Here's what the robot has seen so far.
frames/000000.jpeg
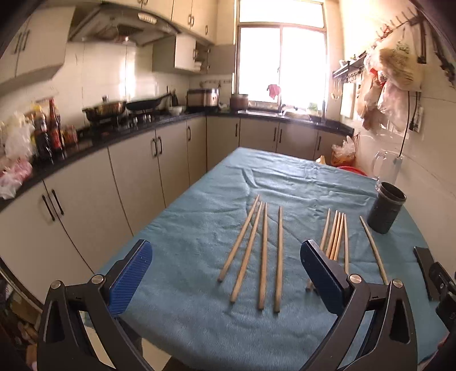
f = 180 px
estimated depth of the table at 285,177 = 0.507 m.
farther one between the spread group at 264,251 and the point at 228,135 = The point at 228,135.
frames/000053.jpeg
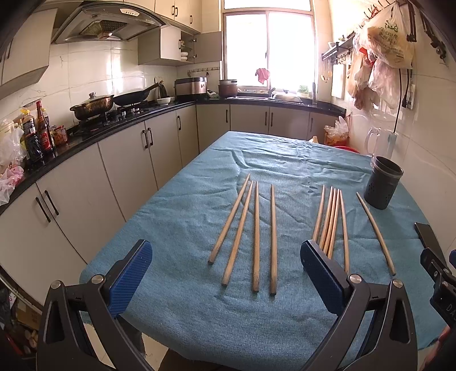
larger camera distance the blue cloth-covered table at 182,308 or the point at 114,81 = The point at 114,81.
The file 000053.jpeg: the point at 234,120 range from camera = 1.577 m.
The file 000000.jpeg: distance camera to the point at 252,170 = 0.541 m.
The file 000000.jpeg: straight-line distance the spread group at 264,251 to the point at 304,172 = 0.392 m.
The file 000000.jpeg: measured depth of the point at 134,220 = 1.036 m.
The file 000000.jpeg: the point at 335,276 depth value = 0.065 m.
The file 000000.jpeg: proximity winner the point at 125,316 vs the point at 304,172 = The point at 125,316.
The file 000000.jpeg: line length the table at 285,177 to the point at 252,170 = 0.103 m.
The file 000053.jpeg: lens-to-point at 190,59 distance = 1.764 m.
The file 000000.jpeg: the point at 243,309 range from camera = 0.177 m.
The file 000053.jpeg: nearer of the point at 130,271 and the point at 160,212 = The point at 130,271.
